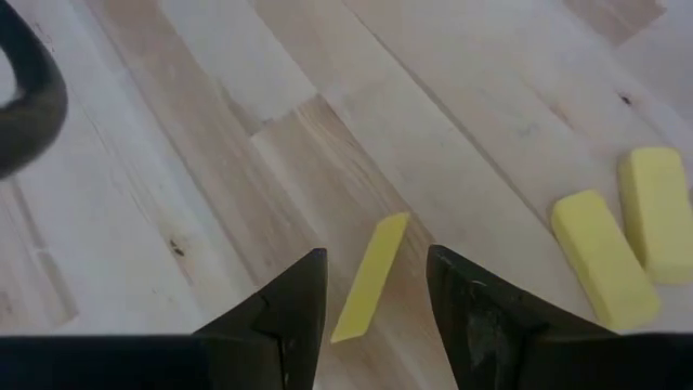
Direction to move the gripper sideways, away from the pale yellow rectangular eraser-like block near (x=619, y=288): left.
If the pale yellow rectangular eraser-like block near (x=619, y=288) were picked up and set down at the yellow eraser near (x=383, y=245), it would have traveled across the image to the left.
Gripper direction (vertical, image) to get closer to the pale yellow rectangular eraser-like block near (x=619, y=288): down.
